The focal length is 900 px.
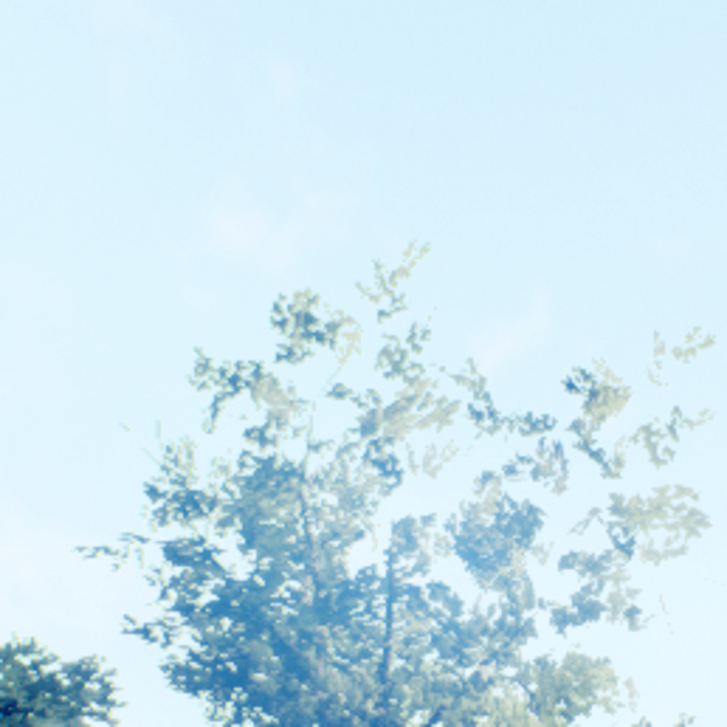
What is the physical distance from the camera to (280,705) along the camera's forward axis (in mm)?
19813

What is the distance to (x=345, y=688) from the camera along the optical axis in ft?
57.7

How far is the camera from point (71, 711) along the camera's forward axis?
46.4m

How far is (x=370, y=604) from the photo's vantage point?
1779 centimetres

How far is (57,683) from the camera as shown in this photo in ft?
150
